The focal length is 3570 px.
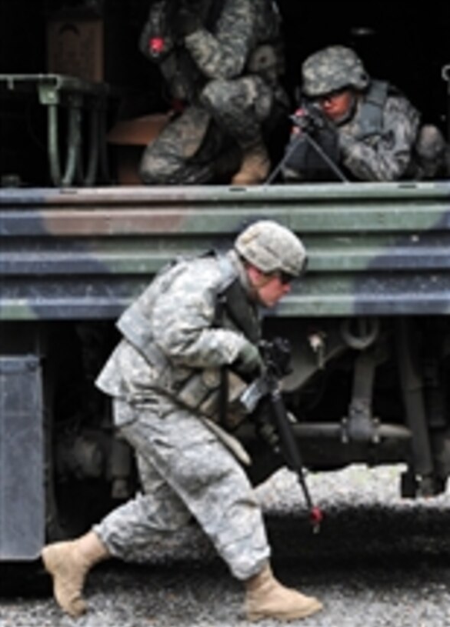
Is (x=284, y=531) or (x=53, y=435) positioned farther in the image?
(x=284, y=531)

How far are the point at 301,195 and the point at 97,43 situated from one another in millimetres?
2552

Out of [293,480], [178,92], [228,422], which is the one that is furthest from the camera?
[293,480]

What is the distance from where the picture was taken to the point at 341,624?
10836 millimetres

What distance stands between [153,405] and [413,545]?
123 inches

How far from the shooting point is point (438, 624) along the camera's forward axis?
10883 mm

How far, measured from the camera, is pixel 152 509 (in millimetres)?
11047

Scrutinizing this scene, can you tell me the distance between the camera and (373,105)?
1206 cm

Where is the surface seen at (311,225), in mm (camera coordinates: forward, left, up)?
(10555, -257, 262)

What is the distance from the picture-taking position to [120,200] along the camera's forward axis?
34.9ft

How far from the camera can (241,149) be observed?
499 inches

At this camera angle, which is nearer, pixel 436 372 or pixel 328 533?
pixel 436 372

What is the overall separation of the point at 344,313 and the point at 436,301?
0.28 meters

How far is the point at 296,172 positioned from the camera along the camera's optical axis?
11.7 metres

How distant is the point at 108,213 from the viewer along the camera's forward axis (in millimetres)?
10664

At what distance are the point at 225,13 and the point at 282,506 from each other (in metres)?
3.59

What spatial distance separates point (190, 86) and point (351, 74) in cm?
88

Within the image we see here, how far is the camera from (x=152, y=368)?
10703 mm

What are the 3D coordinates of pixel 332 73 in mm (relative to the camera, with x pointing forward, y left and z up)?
(12016, -363, 809)

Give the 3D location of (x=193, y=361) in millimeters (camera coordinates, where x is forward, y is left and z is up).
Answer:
(10437, 92, -142)

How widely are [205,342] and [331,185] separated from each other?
0.68 metres

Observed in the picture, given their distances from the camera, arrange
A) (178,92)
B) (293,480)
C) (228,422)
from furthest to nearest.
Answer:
(293,480), (178,92), (228,422)

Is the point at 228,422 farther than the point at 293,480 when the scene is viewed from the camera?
No
